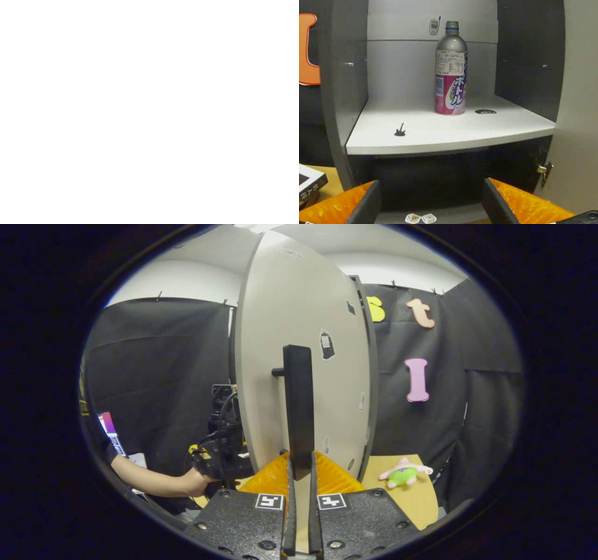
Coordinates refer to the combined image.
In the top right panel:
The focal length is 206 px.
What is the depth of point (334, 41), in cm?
20.4
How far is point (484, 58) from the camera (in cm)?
53.2
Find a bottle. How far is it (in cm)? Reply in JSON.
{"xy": [450, 68], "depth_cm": 37.0}
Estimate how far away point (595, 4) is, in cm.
20.9
